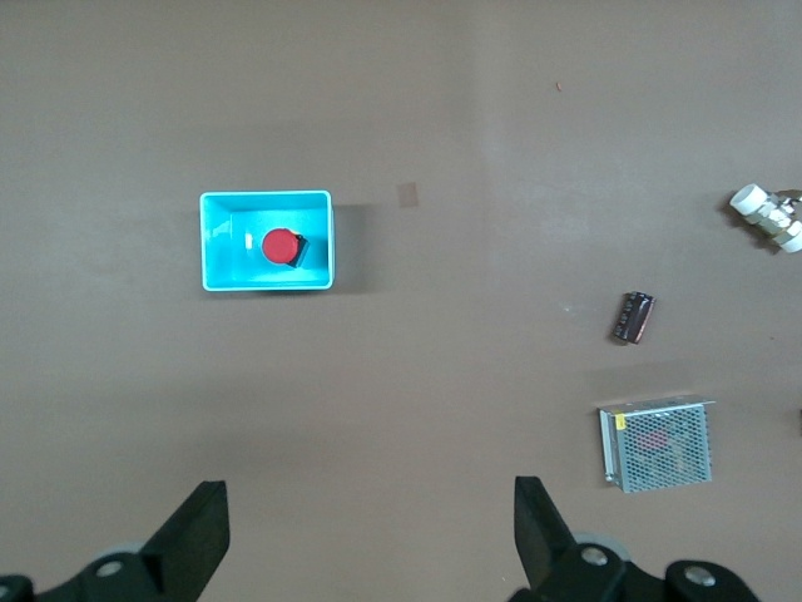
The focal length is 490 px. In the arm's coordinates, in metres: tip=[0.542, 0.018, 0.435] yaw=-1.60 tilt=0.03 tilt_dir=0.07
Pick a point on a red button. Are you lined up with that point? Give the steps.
Red button: pixel (280, 245)
Where the gripper would land: (398, 335)
Error right in the image ≈ -0.125 m
Error up in the image ≈ 0.109 m
Image right, in the arm's axes = (cos(yaw), sin(yaw)) = (cos(-1.60), sin(-1.60)) = (-0.029, -1.000)
Image up, in the arm's axes = (-sin(yaw), cos(yaw)) = (1.000, -0.029)
Move = error right · image right + error up · image up = -0.125 · (-0.029, -1.000) + 0.109 · (1.000, -0.029) = (0.113, 0.122) m
New position = tip + move = (0.542, 0.018) + (0.113, 0.122) = (0.655, 0.140) m
Length of the move = √(0.113² + 0.122²) = 0.166 m
Lined up (within 0.02 m)? 0.166 ≥ 0.02, so no
